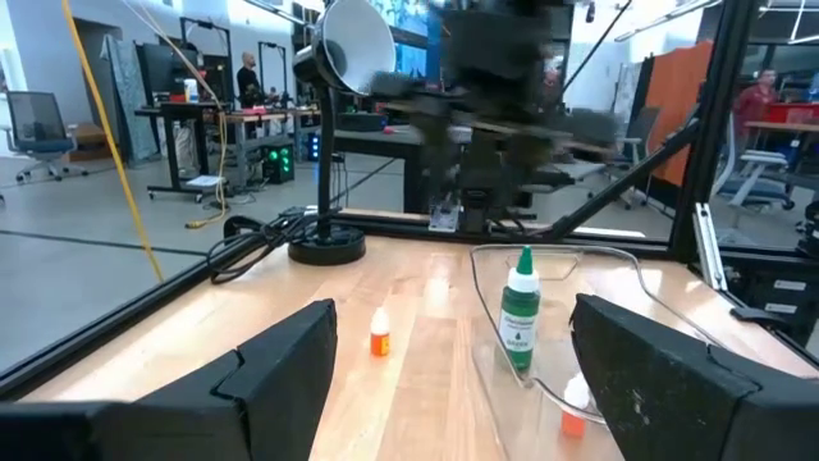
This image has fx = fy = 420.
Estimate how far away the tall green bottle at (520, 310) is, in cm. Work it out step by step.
Real size ≈ 3.3 cm
Edge pixels: (502, 308), (537, 313)
Size in pixels = √((537 − 502)² + (313 − 308)²) = 35 px
Depth = focal length × real size ÷ size in pixels = 420 × 3.3 ÷ 35 = 39.6 cm
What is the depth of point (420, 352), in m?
0.433
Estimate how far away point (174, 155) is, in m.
4.228
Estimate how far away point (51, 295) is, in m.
2.295
